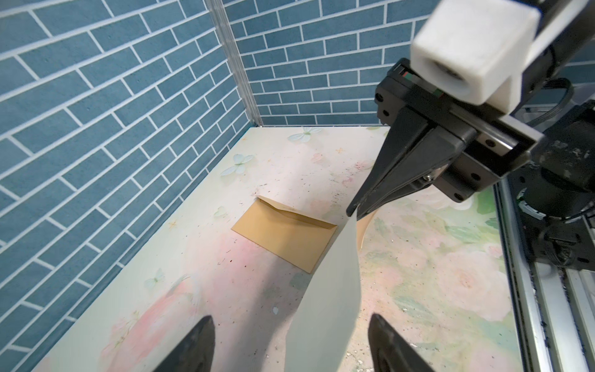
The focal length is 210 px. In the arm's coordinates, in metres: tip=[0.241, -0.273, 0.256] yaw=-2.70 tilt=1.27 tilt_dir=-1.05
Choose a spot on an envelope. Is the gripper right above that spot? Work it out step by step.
Envelope: at (296, 235)
Where the gripper would land: below the picture
Error right in the picture ≈ -0.041 m
Error up in the picture ≈ 0.234 m
Picture right, in the arm's axes = (cos(yaw), sin(yaw)) = (cos(-2.70), sin(-2.70)) = (-0.904, -0.427)
Picture up, in the arm's axes = (-sin(yaw), cos(yaw)) = (0.427, -0.904)
Move = error right * picture right + error up * picture up = -0.041 * (-0.904, -0.427) + 0.234 * (0.427, -0.904) = (0.137, -0.194) m
New position = tip + move = (0.241, -0.273) + (0.137, -0.194) = (0.378, -0.467) m
Distance to move = sqrt(0.137^2 + (-0.194)^2) = 0.237 m
Lined up (within 0.02 m)? 0.237 >= 0.02, so no
